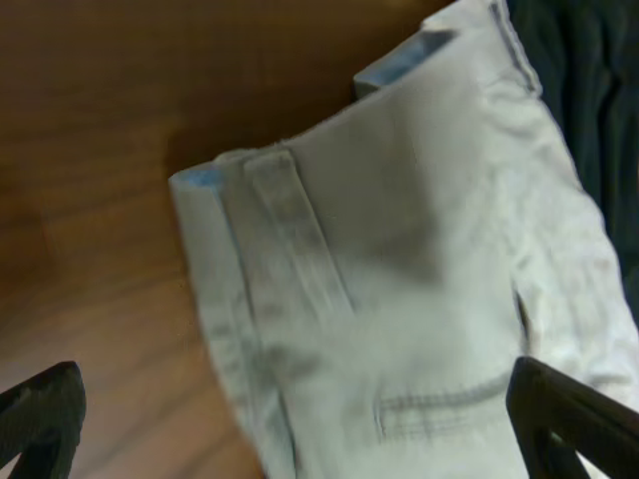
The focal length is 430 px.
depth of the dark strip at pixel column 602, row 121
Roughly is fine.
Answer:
Approx. 28 cm
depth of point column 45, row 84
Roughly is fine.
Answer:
Approx. 11 cm
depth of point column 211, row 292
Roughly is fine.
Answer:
Approx. 14 cm
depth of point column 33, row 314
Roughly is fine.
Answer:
Approx. 11 cm
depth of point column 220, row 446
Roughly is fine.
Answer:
Approx. 15 cm
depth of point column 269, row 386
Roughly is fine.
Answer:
Approx. 16 cm
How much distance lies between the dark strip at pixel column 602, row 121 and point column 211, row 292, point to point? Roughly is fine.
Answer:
Approx. 27 cm
